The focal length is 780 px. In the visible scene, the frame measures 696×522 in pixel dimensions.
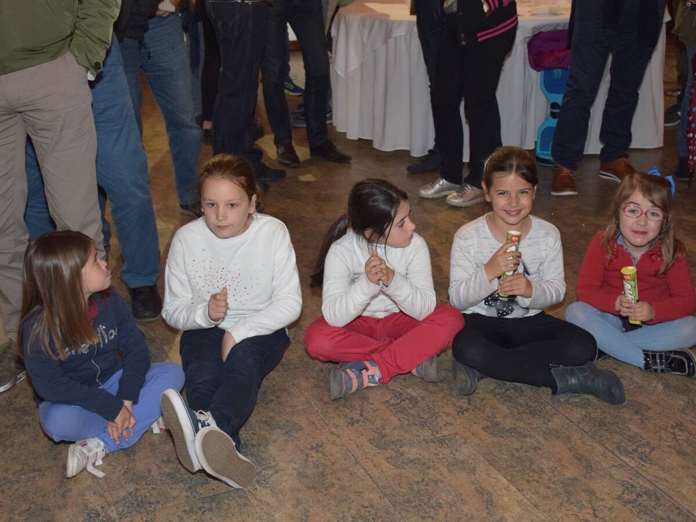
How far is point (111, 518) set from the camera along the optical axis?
2029 millimetres

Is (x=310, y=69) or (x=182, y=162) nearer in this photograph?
(x=182, y=162)

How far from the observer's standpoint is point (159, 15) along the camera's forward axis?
132 inches

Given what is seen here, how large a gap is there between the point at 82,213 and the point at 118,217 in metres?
0.44

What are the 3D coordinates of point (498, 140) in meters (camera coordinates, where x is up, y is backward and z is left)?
(0.64, -4.15, -0.80)

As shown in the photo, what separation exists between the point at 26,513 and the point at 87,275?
2.10ft

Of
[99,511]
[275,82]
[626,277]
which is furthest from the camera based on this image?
[275,82]

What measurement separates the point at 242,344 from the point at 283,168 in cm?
253

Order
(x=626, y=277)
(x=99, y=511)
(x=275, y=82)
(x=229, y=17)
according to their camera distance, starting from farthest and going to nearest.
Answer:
(x=275, y=82) > (x=229, y=17) > (x=626, y=277) > (x=99, y=511)

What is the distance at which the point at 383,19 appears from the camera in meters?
4.83

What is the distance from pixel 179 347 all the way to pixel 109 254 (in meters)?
1.05

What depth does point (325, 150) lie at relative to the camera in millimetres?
4968

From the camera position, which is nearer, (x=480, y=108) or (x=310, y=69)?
(x=480, y=108)

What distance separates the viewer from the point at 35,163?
119 inches

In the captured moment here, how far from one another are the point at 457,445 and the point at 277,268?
788 millimetres

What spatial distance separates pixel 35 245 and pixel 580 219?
2.70m

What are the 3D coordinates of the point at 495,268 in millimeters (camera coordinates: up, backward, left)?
(-23, -2439, -457)

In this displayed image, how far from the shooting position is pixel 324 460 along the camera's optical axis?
223cm

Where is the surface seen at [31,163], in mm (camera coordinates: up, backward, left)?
(378, -3025, 1224)

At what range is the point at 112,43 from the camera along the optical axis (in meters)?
2.75

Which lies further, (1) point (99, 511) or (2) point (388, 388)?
(2) point (388, 388)

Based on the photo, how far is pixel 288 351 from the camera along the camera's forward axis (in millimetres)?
2835

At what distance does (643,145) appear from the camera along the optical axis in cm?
497
